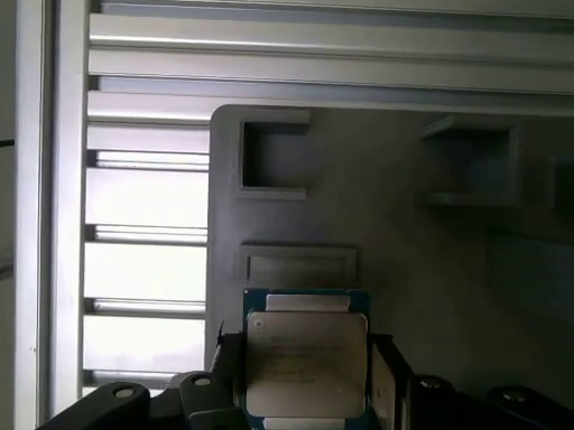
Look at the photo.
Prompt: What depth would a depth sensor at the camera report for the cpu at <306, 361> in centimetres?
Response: 15.5 centimeters from the camera.

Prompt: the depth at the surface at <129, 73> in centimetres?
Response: I'd say 23.0 centimeters.

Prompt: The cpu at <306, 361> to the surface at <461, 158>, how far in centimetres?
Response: Approximately 13.9 centimeters.

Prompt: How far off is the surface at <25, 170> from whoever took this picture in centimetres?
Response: Close to 22.8 centimeters.

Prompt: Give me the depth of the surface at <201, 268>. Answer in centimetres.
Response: Maybe 23.6 centimeters.

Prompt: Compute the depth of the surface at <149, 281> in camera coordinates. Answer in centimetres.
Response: Around 23.6 centimeters.

